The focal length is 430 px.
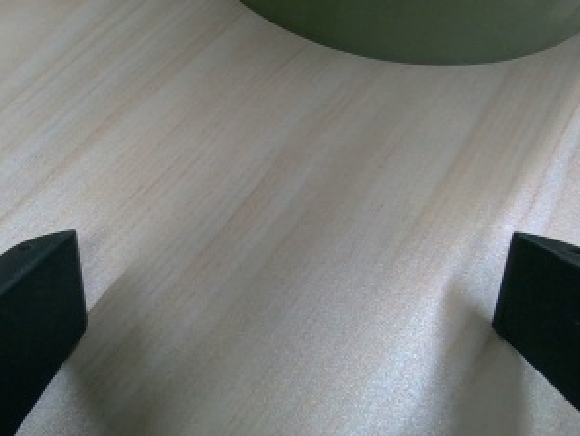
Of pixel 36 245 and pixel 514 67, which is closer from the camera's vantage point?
pixel 36 245

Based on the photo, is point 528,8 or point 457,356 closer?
point 457,356

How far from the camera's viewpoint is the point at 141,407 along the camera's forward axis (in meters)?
0.09

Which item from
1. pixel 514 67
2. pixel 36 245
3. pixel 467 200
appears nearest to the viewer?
pixel 36 245

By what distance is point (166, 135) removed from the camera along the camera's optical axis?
11.7 centimetres

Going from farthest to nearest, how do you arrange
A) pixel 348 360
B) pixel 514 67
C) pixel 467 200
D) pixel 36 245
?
1. pixel 514 67
2. pixel 467 200
3. pixel 348 360
4. pixel 36 245

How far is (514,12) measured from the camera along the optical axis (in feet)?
0.39

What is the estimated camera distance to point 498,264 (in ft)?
0.35

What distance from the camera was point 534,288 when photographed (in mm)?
81

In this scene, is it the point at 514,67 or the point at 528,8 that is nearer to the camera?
the point at 528,8

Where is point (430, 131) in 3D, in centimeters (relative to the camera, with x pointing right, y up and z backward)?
(4.0, 2.4, -12.4)

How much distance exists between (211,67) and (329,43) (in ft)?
0.12

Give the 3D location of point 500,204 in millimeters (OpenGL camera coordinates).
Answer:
(54, 4, -115)

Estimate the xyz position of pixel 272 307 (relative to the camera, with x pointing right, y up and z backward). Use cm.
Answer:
(-0.4, -2.1, -9.8)

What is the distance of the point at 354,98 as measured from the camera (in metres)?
0.13

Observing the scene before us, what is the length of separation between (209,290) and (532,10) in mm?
111

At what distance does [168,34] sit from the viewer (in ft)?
0.44

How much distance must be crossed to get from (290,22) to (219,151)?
0.05 metres

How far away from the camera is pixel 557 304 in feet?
0.25

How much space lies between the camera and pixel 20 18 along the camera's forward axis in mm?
134

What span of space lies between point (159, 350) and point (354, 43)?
104 mm

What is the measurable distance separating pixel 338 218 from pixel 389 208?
14 mm

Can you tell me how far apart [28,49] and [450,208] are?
0.14 m
